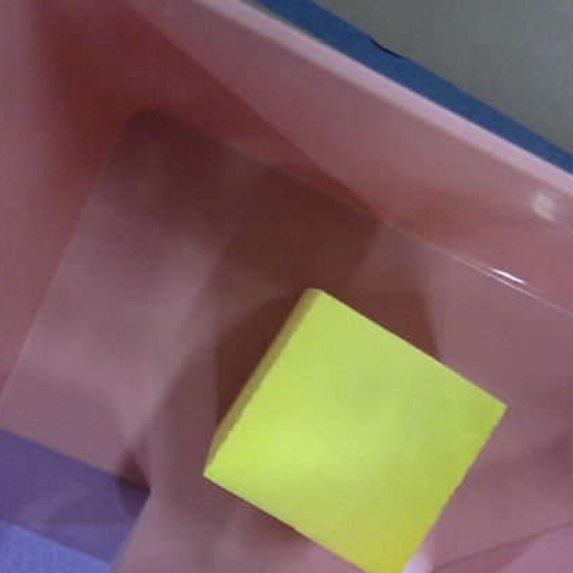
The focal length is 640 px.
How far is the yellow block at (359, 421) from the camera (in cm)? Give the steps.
True span ~ 6.1 cm
Endpoints: (294, 527), (408, 344)
Span in pixels = sqrt((408 - 294)**2 + (527 - 344)**2) = 216 px
Depth = focal length * true span / span in pixels = 640 * 6.1 / 216 = 18.1 cm
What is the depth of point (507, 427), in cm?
24.8
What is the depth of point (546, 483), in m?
0.25
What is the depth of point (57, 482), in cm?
21.4
